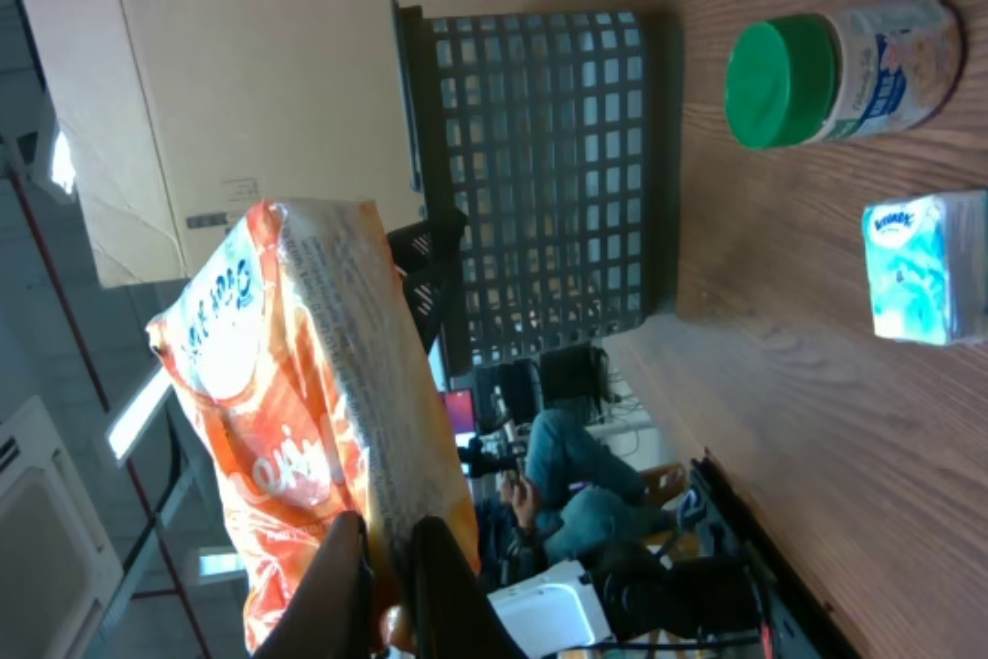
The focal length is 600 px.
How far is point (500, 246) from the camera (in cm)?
62.8
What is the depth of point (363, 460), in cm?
7.9
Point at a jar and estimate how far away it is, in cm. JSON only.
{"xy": [842, 74], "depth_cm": 28.7}
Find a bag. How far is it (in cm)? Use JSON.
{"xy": [286, 345], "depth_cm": 8.5}
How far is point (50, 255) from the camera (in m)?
3.159
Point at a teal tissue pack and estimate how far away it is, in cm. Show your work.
Position in the image: (928, 231)
Opposite edges: (925, 196), (935, 342)
Apparent size = sqrt((935 - 925)**2 + (342 - 196)**2) = 146 px
Real size ~ 7.3 cm
Distance = focal length * real size / apparent size = 600 * 7.3 / 146 = 30.0 cm
